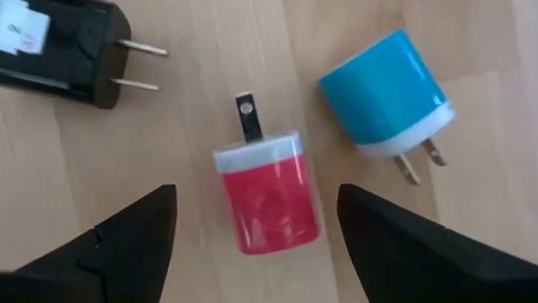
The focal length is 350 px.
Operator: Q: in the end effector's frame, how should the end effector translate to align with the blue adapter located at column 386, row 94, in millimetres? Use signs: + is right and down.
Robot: (+40, -31)
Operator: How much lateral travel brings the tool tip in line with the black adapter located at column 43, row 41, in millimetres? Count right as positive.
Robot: -63
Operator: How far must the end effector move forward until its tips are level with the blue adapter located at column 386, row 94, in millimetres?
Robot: 13
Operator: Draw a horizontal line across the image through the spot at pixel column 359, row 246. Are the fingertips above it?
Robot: yes
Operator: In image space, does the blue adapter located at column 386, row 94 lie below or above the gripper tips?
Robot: above
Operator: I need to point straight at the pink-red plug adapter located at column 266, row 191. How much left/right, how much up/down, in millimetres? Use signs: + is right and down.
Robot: (+1, -4)
